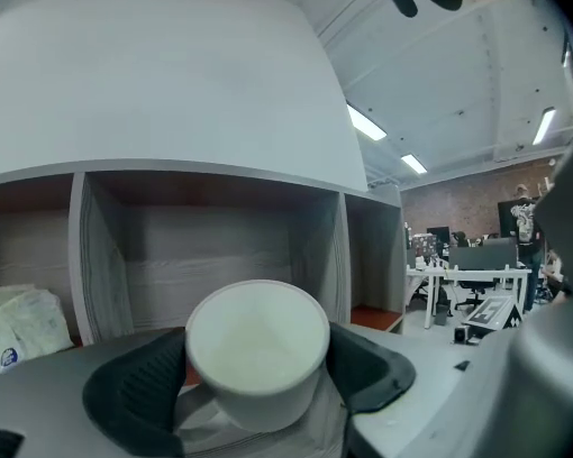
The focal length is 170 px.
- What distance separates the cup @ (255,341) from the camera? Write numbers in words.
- seven centimetres
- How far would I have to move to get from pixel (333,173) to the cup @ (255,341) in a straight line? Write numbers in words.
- forty-eight centimetres
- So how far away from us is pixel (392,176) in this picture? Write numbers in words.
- four hundred thirty-four centimetres
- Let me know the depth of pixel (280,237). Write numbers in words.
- thirty-four centimetres
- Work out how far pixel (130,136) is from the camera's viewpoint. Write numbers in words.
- twenty centimetres
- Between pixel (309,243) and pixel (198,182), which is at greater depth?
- pixel (309,243)
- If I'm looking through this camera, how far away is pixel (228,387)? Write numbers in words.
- five centimetres
